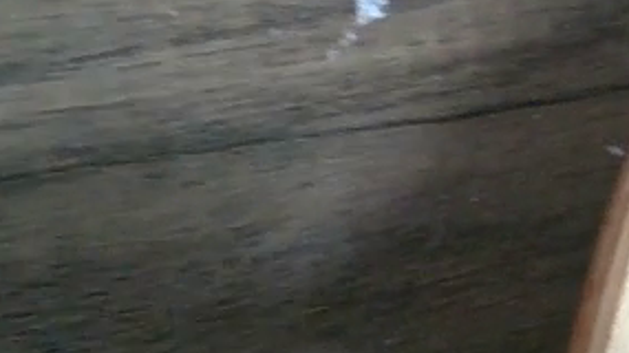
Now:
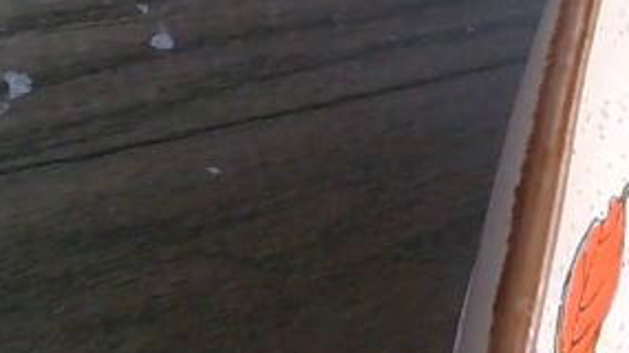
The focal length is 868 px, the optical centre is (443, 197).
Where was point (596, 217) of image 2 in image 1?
moved
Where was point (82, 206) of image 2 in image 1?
[437, 190]
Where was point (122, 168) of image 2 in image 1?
[494, 139]
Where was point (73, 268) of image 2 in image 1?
[417, 279]
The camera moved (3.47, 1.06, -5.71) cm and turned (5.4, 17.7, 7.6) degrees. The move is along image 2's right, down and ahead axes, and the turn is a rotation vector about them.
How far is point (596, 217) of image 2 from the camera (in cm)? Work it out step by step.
Same point in image 1: it moved, so can't triangulate
Estimated depth ≈ 11.8 cm
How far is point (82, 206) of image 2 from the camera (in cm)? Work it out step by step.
Same point in image 1: (437, 190)
Lens distortion: small
Without the rotation = (437, 190) rotated by (-5.4, -17.7, -7.6) degrees = (164, 294)
Disparity in y = 294 − 206 = 88 px
Pixels from centre = 294 − 197 = 97 px
Depth = (focal length × move down − pixels from centre × move ahead) / disparity = (868 × 1.06 − 97 × (-5.71)) / 88 = (920.08 − (-553.87)) / 88 = 1473.95 / 88 = 16.7 cm
